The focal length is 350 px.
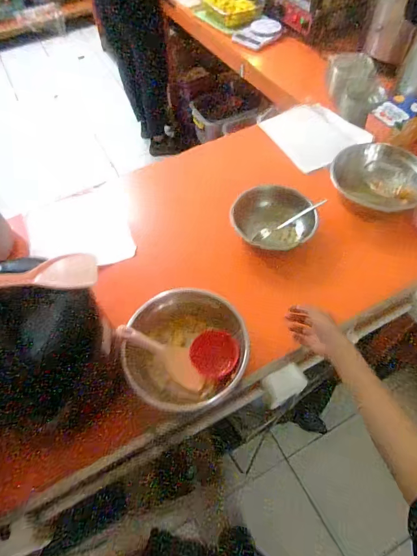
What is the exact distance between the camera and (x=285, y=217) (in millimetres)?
821

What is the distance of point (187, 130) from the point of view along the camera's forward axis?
212.1cm

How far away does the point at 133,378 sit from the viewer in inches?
24.89

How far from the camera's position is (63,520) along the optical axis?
23.10 inches

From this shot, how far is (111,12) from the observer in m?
1.850

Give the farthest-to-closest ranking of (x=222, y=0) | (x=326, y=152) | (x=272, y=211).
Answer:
(x=222, y=0)
(x=326, y=152)
(x=272, y=211)

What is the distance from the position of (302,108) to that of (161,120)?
1.288 meters

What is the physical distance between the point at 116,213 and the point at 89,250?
128mm

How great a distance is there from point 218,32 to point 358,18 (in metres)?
0.541

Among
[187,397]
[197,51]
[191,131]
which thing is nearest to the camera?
[187,397]

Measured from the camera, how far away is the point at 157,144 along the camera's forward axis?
2.217m

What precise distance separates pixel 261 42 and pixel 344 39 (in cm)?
29.6

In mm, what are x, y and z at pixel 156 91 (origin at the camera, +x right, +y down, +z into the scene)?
(-305, -1098, 2066)

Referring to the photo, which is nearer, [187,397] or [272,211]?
[187,397]

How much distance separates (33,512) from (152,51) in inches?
84.40

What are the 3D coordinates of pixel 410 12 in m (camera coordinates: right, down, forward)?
(0.522, -0.687, 0.906)

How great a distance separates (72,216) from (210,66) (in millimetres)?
1433

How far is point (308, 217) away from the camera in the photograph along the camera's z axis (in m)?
0.825

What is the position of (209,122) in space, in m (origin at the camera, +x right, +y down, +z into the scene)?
(0.005, -0.886, 1.995)

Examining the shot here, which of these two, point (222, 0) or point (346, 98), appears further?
point (222, 0)

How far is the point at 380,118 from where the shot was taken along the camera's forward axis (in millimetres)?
945

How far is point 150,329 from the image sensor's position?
69.9cm
